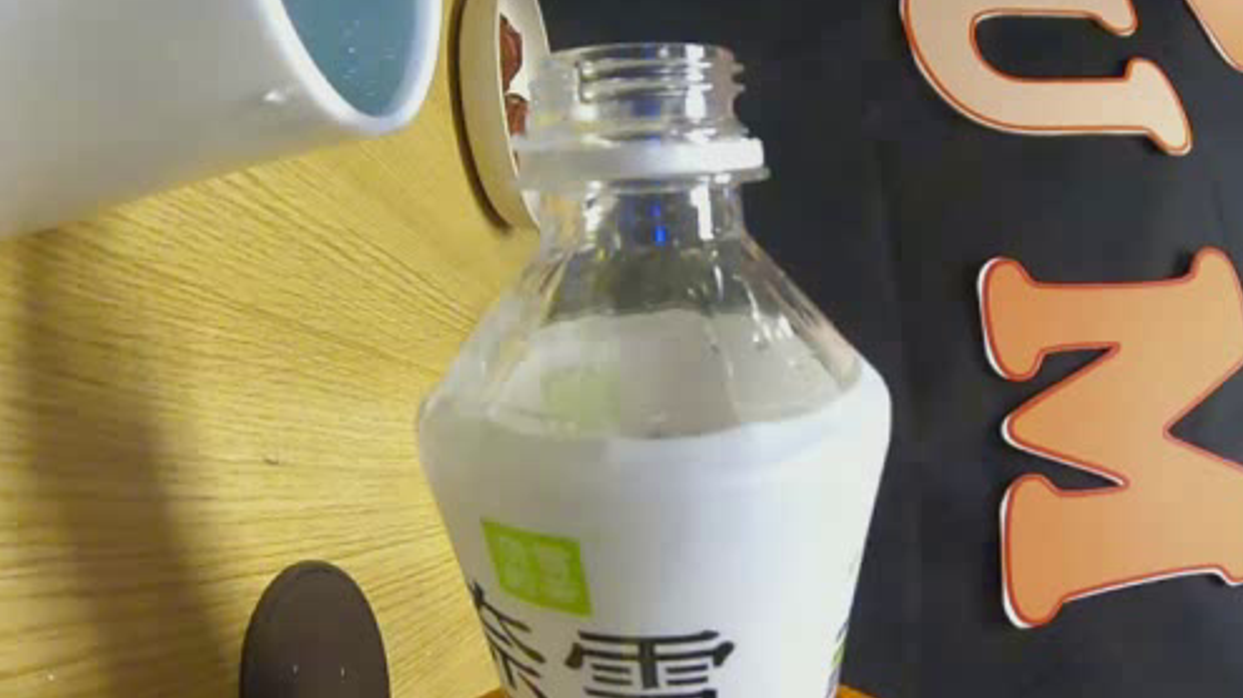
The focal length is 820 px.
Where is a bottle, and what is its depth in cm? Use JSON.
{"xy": [654, 425], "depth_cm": 8.0}
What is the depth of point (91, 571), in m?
0.164
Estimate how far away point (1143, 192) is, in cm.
69.7
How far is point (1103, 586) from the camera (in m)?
0.623
